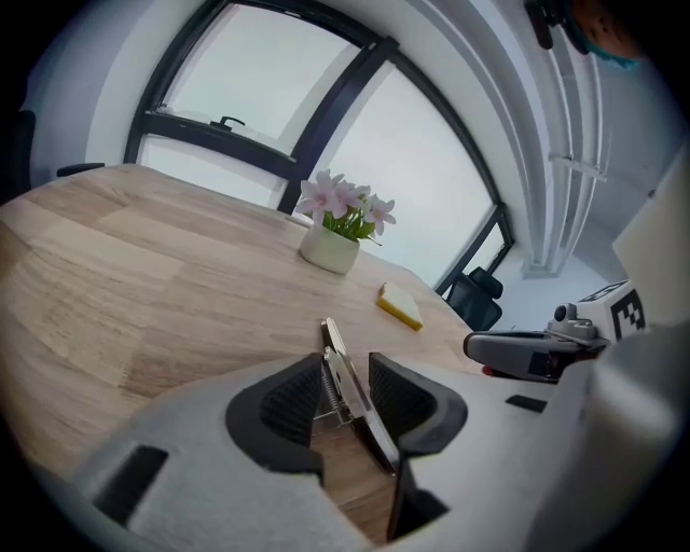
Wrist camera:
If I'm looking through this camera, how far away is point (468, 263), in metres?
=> 1.559 m
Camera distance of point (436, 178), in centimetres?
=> 95.5 cm
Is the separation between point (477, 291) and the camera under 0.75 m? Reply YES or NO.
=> NO
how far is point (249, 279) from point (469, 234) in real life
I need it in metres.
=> 1.846 m
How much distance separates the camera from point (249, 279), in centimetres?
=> 19.6 cm
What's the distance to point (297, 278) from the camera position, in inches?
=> 10.1 in
